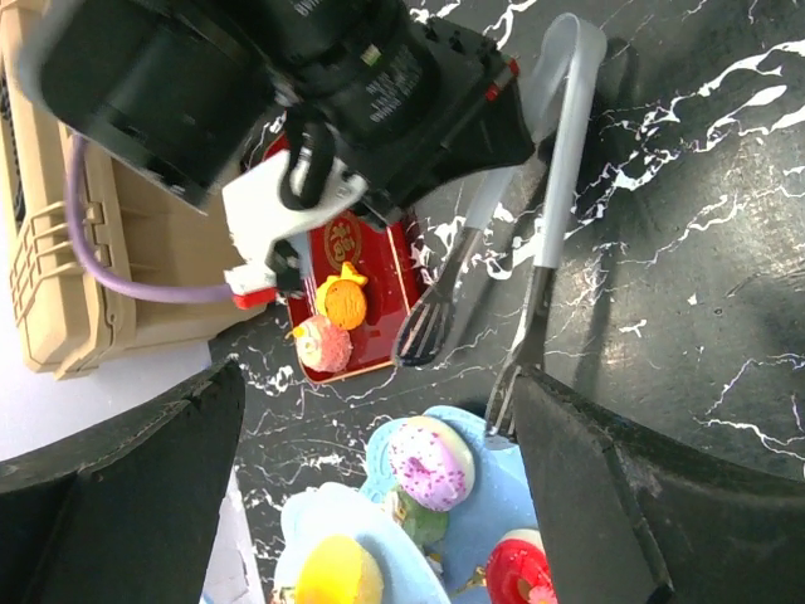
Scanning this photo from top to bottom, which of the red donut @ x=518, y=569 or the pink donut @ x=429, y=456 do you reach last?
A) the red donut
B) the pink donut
A)
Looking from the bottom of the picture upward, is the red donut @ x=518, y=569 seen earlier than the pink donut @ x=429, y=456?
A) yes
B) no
A)
